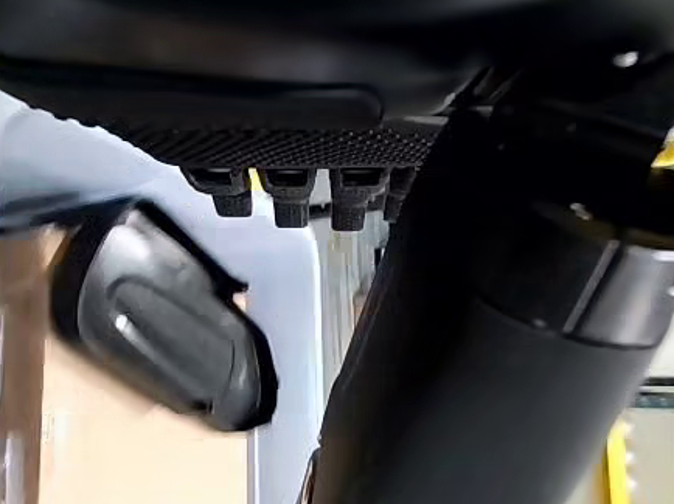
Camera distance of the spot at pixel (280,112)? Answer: ~6.2 cm
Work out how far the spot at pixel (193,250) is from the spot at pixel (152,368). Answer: ~11.2 cm
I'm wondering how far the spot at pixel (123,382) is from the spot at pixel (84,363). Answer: ~3.8 cm
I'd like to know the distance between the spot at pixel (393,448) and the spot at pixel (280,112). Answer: ~5.0 cm
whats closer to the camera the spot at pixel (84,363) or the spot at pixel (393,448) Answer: the spot at pixel (393,448)
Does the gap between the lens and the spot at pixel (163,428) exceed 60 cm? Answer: nope
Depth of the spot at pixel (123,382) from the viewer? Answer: ~37.5 cm
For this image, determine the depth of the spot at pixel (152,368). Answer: ~38.2 cm
